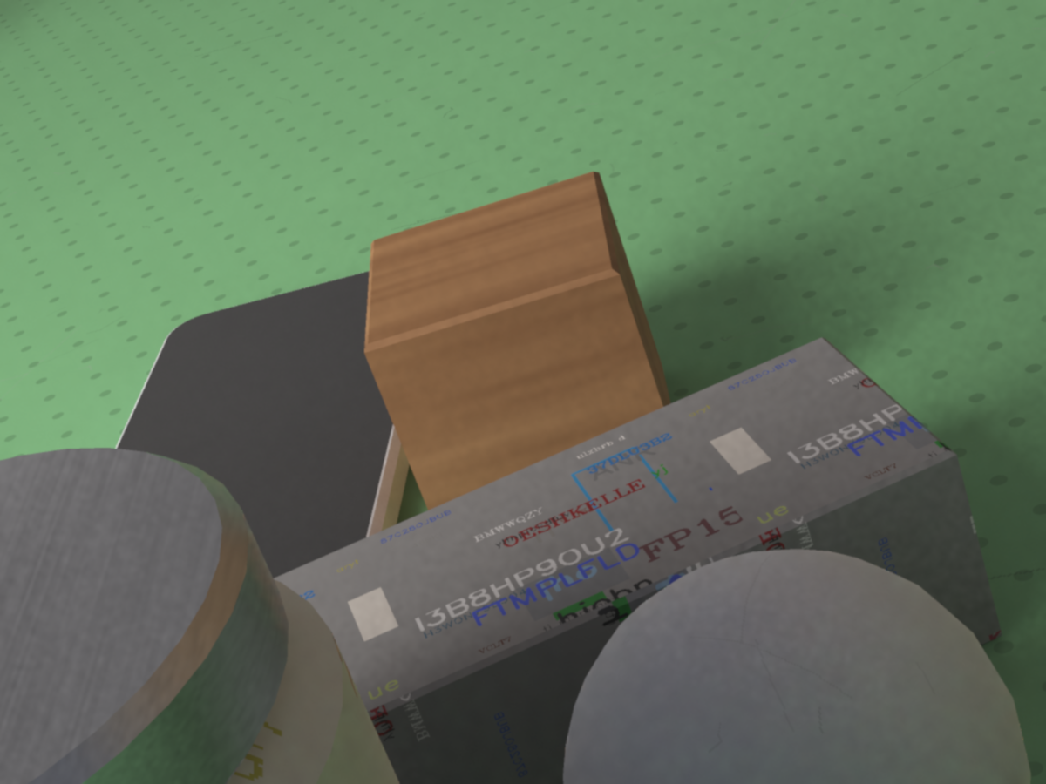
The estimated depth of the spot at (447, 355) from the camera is 13.8 in.
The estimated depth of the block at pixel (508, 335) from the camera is 13.7 in.
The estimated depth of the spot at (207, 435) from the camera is 16.8 in.
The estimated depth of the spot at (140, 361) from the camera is 19.4 in.
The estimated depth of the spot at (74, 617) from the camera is 7.6 in.
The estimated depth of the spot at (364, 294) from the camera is 18.3 in.
